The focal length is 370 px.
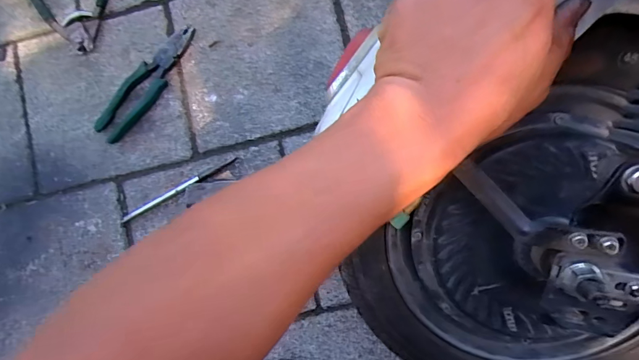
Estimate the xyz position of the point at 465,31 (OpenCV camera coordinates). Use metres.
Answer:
(0.081, -0.082, 0.205)

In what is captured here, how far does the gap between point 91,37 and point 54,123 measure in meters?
0.141

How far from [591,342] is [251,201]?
0.376 metres

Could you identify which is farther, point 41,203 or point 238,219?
point 41,203

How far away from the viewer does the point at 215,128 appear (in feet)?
1.780

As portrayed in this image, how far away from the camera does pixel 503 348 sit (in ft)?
1.233

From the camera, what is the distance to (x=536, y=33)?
20.9 centimetres

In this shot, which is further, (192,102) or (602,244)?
(192,102)

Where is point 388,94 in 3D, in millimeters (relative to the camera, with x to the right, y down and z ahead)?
(38, -48, 207)

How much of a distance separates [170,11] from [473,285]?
0.555 metres

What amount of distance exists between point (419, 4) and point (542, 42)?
0.241ft

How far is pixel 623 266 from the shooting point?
265 mm

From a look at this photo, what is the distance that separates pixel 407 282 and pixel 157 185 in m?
0.378

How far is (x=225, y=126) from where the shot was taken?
1.772ft

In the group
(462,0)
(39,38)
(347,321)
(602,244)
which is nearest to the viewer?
(462,0)

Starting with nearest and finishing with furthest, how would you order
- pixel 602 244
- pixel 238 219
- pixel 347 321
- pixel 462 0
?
pixel 238 219
pixel 462 0
pixel 602 244
pixel 347 321

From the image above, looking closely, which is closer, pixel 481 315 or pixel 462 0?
pixel 462 0

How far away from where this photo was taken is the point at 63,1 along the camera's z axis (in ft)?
1.870

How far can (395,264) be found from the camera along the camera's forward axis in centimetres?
36.2

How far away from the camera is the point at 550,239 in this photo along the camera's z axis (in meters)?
0.266

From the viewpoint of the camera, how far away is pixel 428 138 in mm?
202

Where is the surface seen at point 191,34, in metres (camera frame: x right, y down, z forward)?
(-0.189, -0.215, 0.551)

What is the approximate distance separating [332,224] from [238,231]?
0.154 feet
